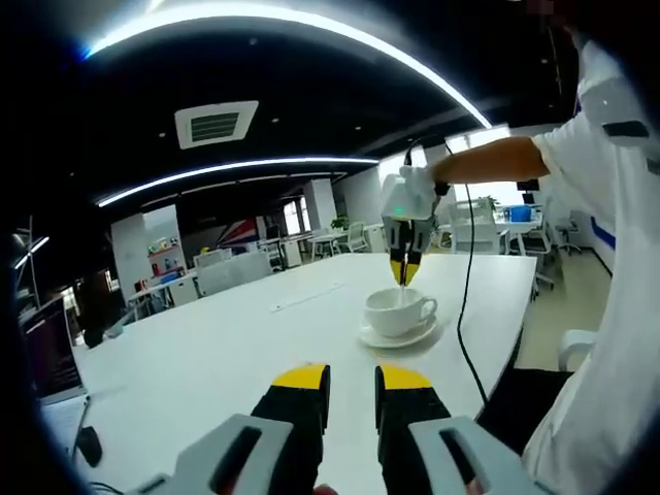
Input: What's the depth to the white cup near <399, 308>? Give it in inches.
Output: Estimated at 12.4 in.
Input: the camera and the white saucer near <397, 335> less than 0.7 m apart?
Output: yes
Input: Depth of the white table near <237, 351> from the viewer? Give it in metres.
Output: Estimated at 0.398 m.
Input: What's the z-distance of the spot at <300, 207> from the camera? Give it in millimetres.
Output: About 5587 mm from the camera.
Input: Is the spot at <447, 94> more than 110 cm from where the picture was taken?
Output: yes
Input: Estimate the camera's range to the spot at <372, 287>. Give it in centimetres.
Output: Roughly 66.2 cm from the viewpoint.
